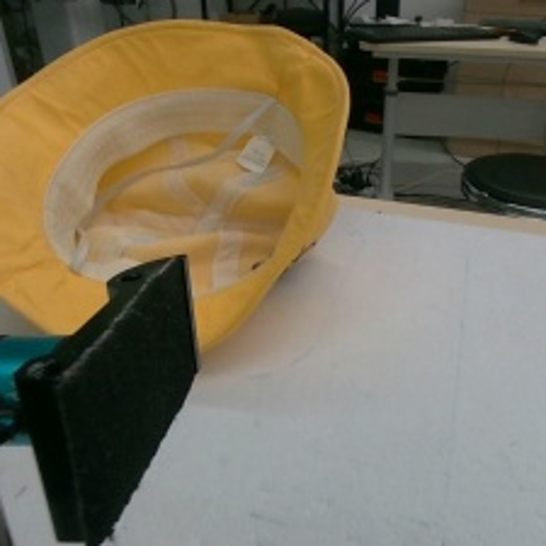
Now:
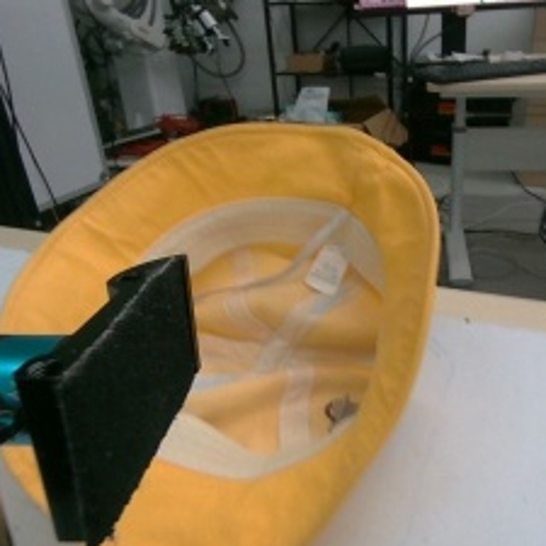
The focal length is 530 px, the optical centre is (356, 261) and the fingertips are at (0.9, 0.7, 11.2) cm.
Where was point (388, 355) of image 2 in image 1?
[300, 214]
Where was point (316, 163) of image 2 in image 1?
[247, 58]
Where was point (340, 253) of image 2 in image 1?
[269, 141]
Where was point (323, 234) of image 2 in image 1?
[253, 118]
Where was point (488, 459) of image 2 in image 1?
[387, 297]
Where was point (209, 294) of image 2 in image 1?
[150, 172]
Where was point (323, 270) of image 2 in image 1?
[253, 154]
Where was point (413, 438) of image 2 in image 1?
[325, 284]
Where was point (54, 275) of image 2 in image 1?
[4, 134]
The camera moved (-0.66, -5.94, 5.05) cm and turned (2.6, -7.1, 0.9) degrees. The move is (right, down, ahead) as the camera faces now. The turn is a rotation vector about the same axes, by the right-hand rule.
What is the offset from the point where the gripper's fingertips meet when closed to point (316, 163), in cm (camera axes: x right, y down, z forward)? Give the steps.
Match in image 1: (247, 58)
Lens distortion: small
Without the rotation = (247, 58) rotated by (-2.6, 7.1, -0.9) degrees = (312, 90)
Parallax in y = 90 - 163 = -73 px
Pixels from centre = 90 - 261 = -171 px
Depth = (focal length · move down - pixels from centre · move ahead) / parallax = (530 · (-5.94) - (-171) · 5.05) / (-73) = (-3148.2 - (-863.55)) / (-73) = -2284.65 / (-73) = 31.3 cm
Right of the camera = (x - centre x) · depth / focal length = (316 - 356) · 31.3 / 530 = -2.4 cm
Down from the camera = (y - centre y) · depth / focal length = (163 - 261) · 31.3 / 530 = -5.8 cm
From the fingertips = (right, down, depth) - fingertips = (-2.4, -5.8, 31.3) - (0.9, 0.7, 11.2) = (-3.3, -6.5, 20.1) cm
Would the fingertips close on that exact spot? no
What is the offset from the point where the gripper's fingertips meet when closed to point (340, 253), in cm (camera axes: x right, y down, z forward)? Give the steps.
Match in image 1: (269, 141)
Lens distortion: small
Without the rotation = (269, 141) rotated by (-2.6, 7.1, -0.9) degrees = (334, 168)
Parallax in y = 168 - 253 = -85 px
Pixels from centre = 168 - 261 = -93 px
Depth = (focal length · move down - pixels from centre · move ahead) / parallax = (530 · (-5.94) - (-93) · 5.05) / (-85) = (-3148.2 - (-469.65)) / (-85) = -2678.55 / (-85) = 31.5 cm
Right of the camera = (x - centre x) · depth / focal length = (340 - 356) · 31.5 / 530 = -1.0 cm
Down from the camera = (y - centre y) · depth / focal length = (253 - 261) · 31.5 / 530 = -0.5 cm
From the fingertips = (right, down, depth) - fingertips = (-1.0, -0.5, 31.5) - (0.9, 0.7, 11.2) = (-1.9, -1.2, 20.3) cm
Would the fingertips close on that exact spot? no
